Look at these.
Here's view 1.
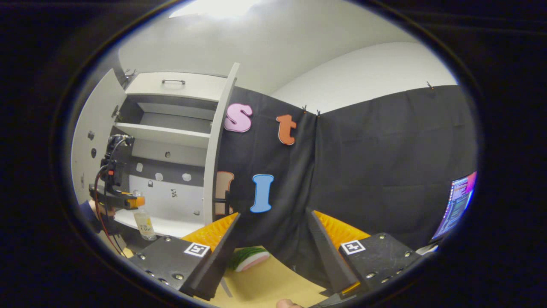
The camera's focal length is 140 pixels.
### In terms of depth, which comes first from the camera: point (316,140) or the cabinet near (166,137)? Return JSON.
{"result": "cabinet near (166,137)"}

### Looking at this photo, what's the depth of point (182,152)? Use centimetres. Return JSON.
{"result_cm": 65.6}

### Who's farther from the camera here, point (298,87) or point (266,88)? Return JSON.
{"result": "point (266,88)"}

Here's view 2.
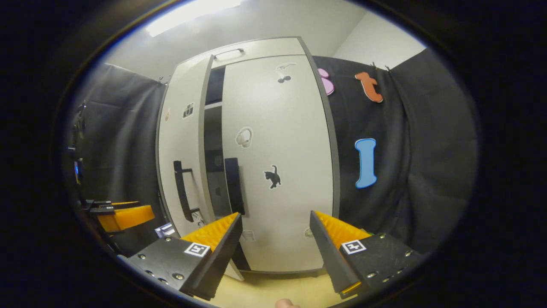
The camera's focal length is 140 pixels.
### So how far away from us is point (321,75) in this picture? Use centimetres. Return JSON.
{"result_cm": 66.1}

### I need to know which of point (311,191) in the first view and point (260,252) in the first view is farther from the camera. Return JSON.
{"result": "point (311,191) in the first view"}

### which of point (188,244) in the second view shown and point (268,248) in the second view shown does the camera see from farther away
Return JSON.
{"result": "point (268,248) in the second view shown"}

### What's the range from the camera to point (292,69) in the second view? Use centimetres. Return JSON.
{"result_cm": 30.8}

